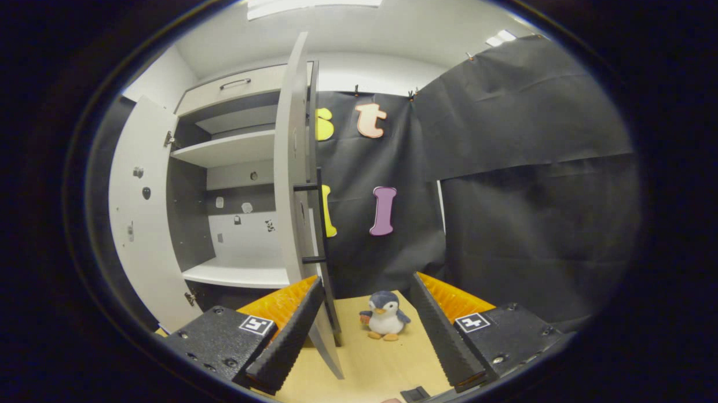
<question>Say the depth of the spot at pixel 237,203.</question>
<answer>23.3 inches</answer>
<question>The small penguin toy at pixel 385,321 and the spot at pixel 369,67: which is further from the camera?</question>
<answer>The spot at pixel 369,67</answer>
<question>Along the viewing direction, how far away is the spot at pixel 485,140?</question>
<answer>22.7 inches</answer>
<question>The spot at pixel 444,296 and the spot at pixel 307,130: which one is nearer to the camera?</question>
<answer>The spot at pixel 444,296</answer>
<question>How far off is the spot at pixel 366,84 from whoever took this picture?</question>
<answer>42.7 inches</answer>
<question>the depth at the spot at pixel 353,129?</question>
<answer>38.6 inches</answer>
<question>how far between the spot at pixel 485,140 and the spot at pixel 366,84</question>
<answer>38.1 inches</answer>
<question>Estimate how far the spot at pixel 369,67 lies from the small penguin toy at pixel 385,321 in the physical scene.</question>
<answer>76.9 inches</answer>
